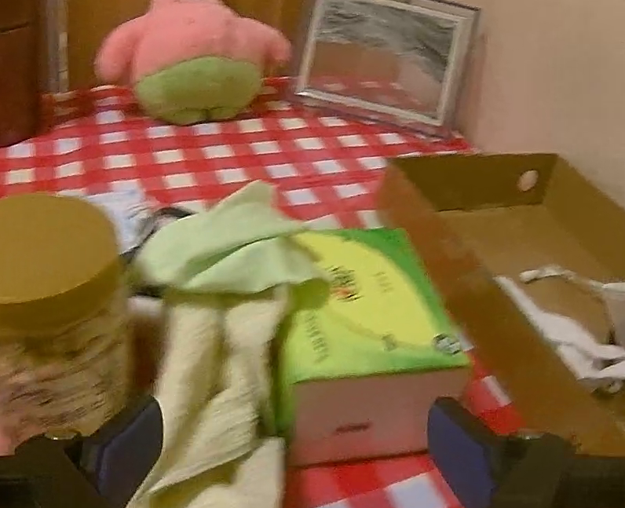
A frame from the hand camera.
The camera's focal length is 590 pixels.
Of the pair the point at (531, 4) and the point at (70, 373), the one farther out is the point at (531, 4).
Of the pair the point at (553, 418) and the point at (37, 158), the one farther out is the point at (37, 158).
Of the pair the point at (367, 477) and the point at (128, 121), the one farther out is the point at (128, 121).
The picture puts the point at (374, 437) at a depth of 31.6 cm.
